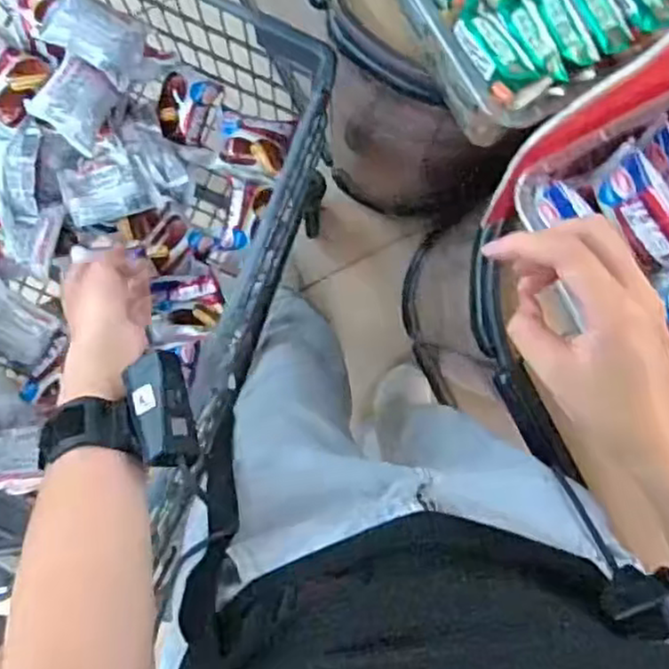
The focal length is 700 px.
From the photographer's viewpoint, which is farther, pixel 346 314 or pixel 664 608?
pixel 346 314

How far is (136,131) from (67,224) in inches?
5.22

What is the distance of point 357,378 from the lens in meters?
1.322

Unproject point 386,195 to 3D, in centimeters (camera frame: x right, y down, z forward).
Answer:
(9.2, -25.0, 122.4)

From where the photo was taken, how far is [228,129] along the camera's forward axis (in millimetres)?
803

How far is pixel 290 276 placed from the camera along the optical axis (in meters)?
1.300

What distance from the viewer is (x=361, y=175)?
1.215 meters

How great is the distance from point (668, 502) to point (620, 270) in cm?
11.0

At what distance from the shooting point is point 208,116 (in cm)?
82.5

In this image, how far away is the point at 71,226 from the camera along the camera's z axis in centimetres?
80.6

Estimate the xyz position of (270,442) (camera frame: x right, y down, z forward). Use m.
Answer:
(-0.055, 0.092, 0.633)

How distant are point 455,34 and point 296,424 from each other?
0.380 m

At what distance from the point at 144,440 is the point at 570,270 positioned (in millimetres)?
266

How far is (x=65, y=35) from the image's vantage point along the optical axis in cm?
70.4

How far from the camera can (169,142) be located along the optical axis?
799 millimetres

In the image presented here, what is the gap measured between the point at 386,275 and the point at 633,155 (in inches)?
33.29

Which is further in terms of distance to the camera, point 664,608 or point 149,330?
point 149,330

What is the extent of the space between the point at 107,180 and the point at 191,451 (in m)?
0.452

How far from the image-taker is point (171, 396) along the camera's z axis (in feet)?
1.452

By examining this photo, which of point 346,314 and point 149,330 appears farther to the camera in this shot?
point 346,314

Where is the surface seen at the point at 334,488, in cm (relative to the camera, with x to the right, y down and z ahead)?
(0.1, 11.2, 53.7)

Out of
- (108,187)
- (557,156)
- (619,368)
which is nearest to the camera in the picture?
(619,368)

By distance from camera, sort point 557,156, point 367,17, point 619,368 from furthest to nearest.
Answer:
point 367,17 → point 557,156 → point 619,368
